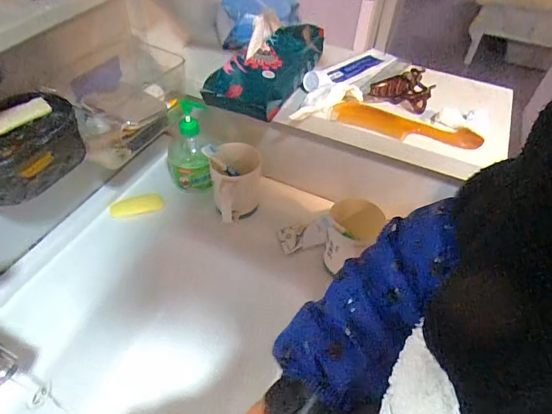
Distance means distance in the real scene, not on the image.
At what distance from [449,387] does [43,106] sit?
484 millimetres

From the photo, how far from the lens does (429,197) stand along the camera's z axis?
1.911 ft

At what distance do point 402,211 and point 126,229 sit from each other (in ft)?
1.489

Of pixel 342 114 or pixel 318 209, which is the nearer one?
pixel 342 114

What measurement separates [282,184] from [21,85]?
41.2cm

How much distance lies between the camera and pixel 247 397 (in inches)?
23.75

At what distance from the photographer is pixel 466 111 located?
1.845 feet

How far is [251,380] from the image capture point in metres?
0.608

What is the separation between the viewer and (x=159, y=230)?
2.123 feet

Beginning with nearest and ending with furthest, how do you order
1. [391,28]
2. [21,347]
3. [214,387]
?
1. [21,347]
2. [214,387]
3. [391,28]

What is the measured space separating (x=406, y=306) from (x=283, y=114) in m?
0.351

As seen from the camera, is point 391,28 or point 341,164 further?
point 391,28

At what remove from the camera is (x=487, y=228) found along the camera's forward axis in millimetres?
241

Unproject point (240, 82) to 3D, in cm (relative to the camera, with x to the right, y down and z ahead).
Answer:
(-4.9, -17.2, 53.4)

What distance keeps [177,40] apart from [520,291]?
1.965 ft

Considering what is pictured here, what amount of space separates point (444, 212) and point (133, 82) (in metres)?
0.486

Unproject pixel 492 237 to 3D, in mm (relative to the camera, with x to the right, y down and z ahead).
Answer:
(134, 19, 239)

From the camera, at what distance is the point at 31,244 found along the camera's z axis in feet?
1.851

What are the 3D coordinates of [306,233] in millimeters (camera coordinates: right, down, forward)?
(50, 42, 622)

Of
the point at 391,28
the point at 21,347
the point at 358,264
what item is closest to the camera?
the point at 358,264

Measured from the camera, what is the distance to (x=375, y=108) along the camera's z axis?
0.587 meters

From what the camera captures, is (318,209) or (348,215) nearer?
(348,215)

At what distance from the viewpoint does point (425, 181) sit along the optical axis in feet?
1.860
